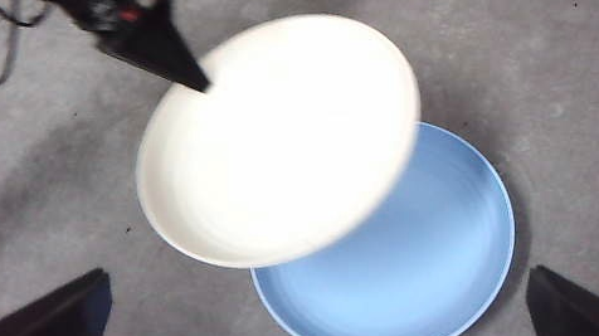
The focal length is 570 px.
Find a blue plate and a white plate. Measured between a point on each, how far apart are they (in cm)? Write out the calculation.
Blue plate: pixel (390, 292), depth ≈ 41.5 cm
White plate: pixel (264, 166), depth ≈ 40.0 cm
Offset across the image ≈ 13.0 cm
Depth offset = 41.5 − 40.0 = 1.5 cm
Straight-line distance = √(offset across the image² + depth offset²) = √(13.0² + 1.5²) = 13.1 cm
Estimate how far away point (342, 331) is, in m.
0.404
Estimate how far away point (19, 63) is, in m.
0.691
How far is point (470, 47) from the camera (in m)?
0.533
